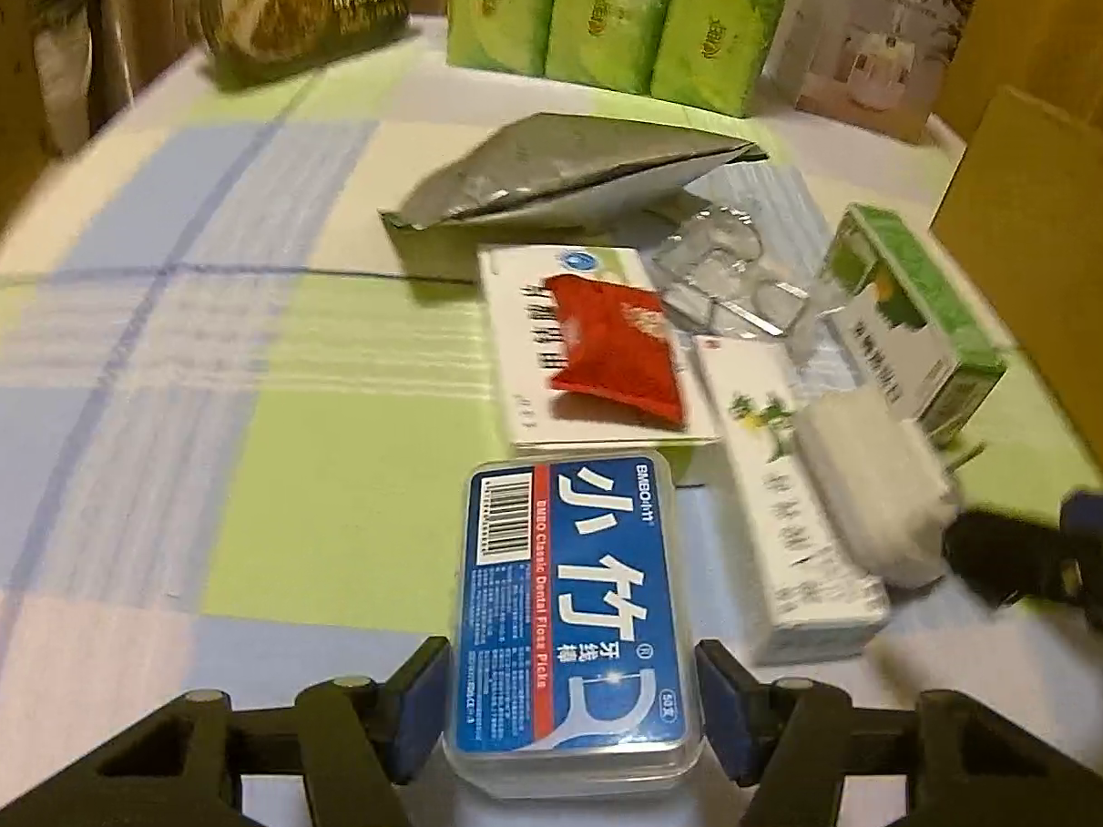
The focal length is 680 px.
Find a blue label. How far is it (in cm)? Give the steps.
Location: (566, 633)
Edges: (462, 613), (669, 598)
Size in the image = √((669 − 462)² + (613 − 598)²) = 208 px
Real size ≈ 4.5 cm
Depth = focal length × real size ÷ size in the image = 680 × 4.5 ÷ 208 = 14.7 cm
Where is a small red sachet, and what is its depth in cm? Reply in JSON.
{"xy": [617, 329], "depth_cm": 21.9}
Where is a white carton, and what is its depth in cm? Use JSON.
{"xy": [814, 605], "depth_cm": 18.5}
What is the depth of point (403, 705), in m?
0.105
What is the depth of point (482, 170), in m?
0.272
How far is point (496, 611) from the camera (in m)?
0.147
